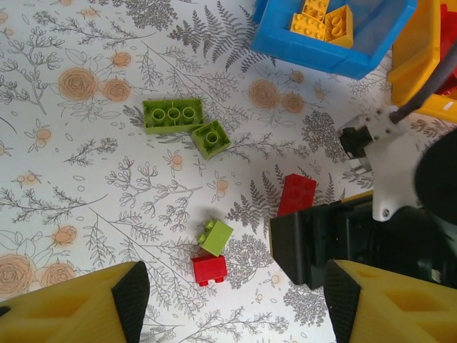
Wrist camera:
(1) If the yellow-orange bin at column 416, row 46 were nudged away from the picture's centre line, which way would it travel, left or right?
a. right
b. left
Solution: a
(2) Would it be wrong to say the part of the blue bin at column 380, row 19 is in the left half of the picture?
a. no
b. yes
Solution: b
